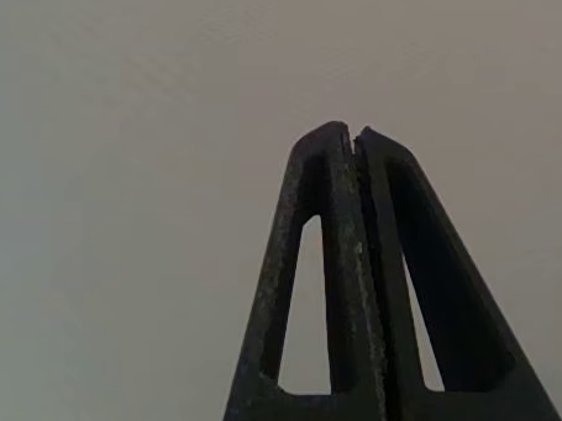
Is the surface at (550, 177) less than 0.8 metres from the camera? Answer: yes
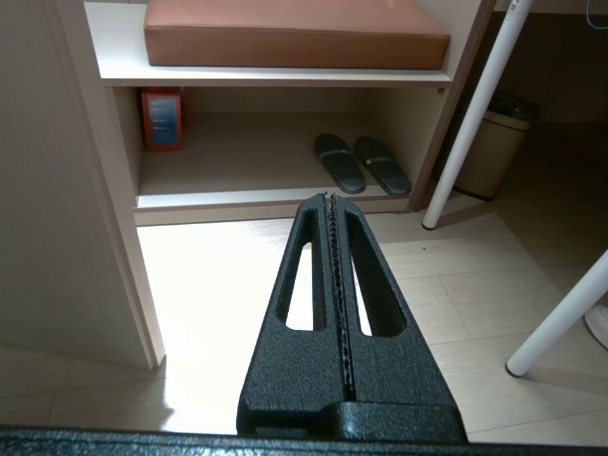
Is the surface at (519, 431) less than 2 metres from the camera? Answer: yes
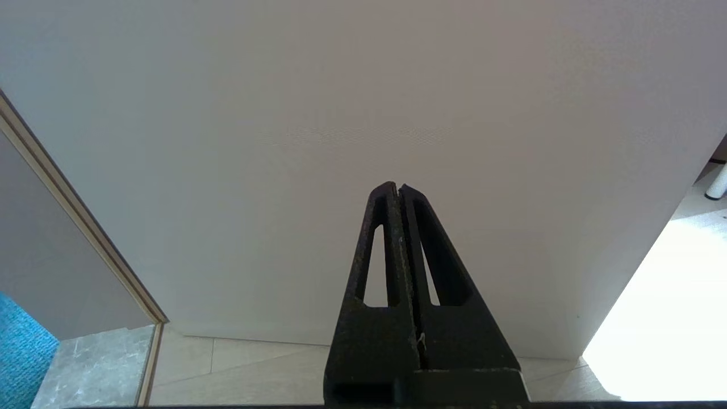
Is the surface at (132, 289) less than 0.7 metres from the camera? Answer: no
